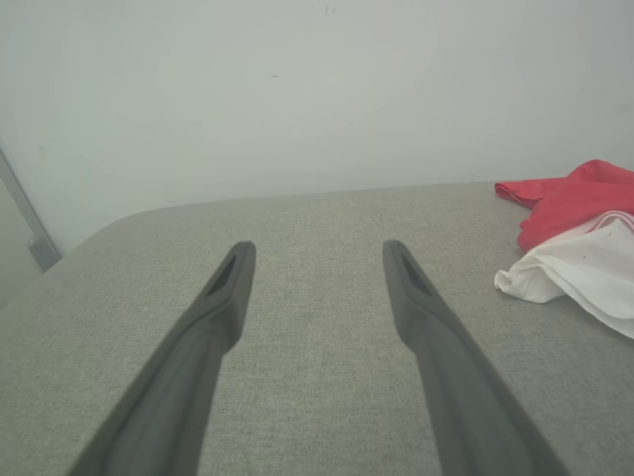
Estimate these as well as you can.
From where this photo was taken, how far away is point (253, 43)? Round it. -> In camera coordinates, point (253, 43) has a depth of 55 centimetres.
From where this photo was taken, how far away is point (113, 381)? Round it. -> In camera coordinates, point (113, 381) has a depth of 24 centimetres.
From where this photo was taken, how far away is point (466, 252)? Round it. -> In camera coordinates, point (466, 252) has a depth of 31 centimetres.
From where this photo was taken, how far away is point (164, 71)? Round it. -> In camera coordinates, point (164, 71) has a depth of 58 centimetres.
